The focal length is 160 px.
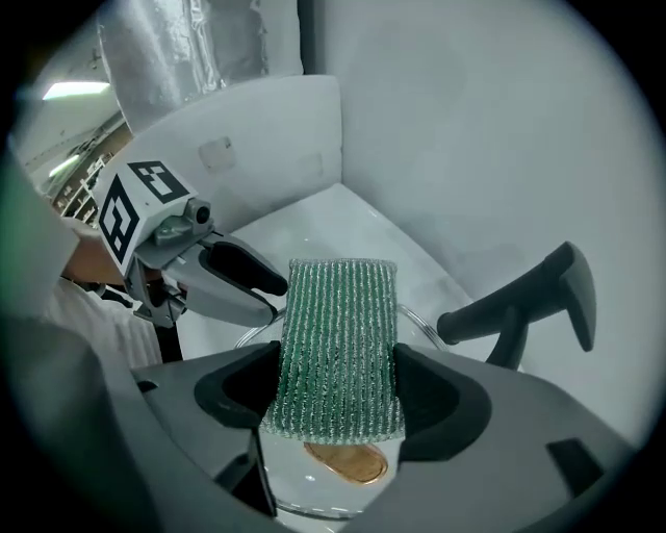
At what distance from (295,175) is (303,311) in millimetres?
318

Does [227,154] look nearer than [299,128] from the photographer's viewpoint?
Yes

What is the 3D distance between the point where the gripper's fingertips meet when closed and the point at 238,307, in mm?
73

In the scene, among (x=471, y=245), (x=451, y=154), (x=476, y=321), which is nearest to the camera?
(x=476, y=321)

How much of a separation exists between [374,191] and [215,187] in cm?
31.5

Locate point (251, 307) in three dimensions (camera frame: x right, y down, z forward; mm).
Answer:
(-68, 33, 117)

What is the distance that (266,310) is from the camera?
12.7cm

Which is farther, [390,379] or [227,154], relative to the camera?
[227,154]

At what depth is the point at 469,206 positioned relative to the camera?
169 millimetres

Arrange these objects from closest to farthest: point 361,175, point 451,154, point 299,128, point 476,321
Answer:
point 476,321, point 451,154, point 299,128, point 361,175

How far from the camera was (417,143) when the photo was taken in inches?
7.18

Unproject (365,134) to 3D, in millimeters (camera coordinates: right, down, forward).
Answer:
(58, -251, 244)

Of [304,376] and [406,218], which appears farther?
[406,218]

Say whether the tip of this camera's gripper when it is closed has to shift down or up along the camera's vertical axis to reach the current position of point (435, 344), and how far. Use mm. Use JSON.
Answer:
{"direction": "down", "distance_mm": 46}

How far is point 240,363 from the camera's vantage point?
0.053m

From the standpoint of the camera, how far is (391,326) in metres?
0.086

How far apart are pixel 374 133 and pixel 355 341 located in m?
0.324

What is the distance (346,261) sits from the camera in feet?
0.346

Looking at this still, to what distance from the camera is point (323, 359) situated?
0.077 metres

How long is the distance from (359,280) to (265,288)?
12.7cm

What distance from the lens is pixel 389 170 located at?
0.251 meters

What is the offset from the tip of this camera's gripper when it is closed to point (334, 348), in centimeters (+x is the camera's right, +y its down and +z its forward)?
(0.7, -0.8, -2.6)

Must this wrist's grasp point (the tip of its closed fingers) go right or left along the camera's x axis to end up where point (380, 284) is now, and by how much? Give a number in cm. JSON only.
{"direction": "right", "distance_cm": 3.6}

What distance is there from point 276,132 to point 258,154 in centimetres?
5.2

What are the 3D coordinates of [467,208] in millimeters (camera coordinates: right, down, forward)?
(185, -81, 173)

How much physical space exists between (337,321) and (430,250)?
25.4cm

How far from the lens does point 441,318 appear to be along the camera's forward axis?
0.187m
